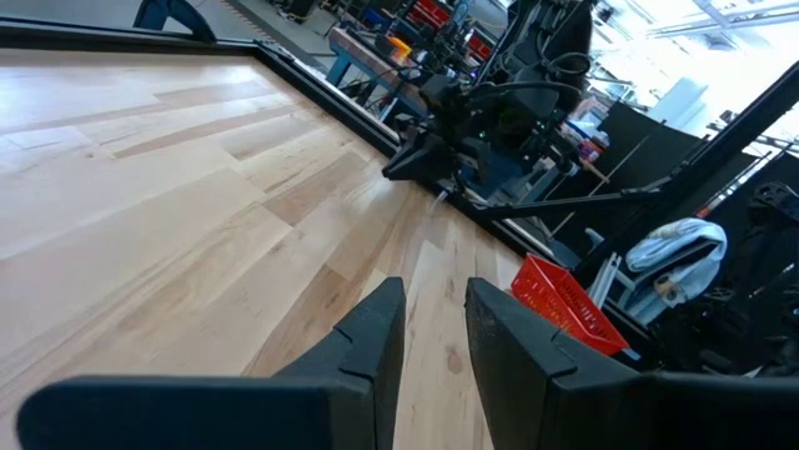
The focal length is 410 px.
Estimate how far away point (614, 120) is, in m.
3.782
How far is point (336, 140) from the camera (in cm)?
63.7
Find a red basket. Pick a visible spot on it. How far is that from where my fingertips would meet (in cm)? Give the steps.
Where the fingertips would meet: pixel (439, 299), depth ≈ 11.0 cm
Red basket: pixel (544, 286), depth ≈ 55.9 cm
Forward = object depth - fingertip depth = 55.9 - 11.0 = 44.9 cm
Right of the fingertips ≈ 18.7 cm
Down from the fingertips ≈ 6.1 cm
Total distance = √(forward² + right² + down²) = √(44.9² + 18.7² + 6.1²) = 49.0 cm
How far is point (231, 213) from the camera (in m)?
0.349
